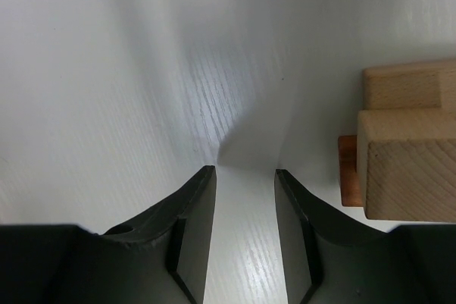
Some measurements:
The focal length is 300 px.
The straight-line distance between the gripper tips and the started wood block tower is 0.083 meters.
